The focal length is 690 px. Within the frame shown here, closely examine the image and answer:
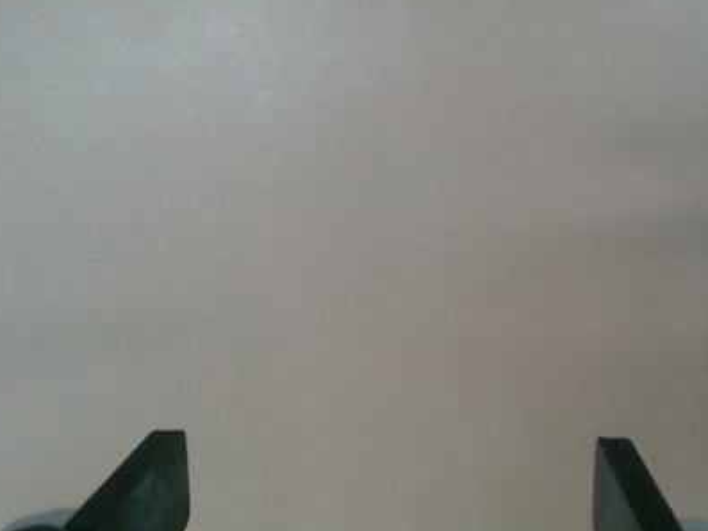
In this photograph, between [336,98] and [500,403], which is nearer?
[336,98]

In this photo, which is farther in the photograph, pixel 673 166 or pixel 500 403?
pixel 500 403

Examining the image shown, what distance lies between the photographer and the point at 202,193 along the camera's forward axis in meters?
0.637

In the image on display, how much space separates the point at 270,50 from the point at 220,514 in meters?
0.457

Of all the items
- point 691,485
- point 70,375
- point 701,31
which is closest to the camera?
point 701,31

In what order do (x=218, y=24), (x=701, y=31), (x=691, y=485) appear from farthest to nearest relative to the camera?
(x=691, y=485) > (x=218, y=24) > (x=701, y=31)

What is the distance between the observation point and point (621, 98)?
21.74 inches

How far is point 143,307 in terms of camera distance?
679 mm

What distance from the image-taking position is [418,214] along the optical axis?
23.99 inches

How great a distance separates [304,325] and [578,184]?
28.1 centimetres

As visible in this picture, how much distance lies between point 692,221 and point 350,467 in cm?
39.5

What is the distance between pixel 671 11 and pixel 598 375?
32.5 cm

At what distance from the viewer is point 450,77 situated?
57.2 centimetres

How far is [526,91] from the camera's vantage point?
1.850 ft

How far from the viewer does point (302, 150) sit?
24.05 inches

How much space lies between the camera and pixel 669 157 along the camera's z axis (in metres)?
0.558

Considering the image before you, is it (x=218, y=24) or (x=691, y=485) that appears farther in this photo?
(x=691, y=485)

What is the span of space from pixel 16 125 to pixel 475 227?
42.1cm

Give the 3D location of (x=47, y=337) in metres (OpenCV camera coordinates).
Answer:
(-0.291, 0.067, 0.705)

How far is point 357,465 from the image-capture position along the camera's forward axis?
68.7 cm

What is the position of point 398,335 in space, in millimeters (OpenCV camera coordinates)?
(42, 64, 644)

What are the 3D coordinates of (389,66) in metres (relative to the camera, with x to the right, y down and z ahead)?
(0.031, -0.169, 0.578)

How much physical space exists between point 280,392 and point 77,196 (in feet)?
0.853
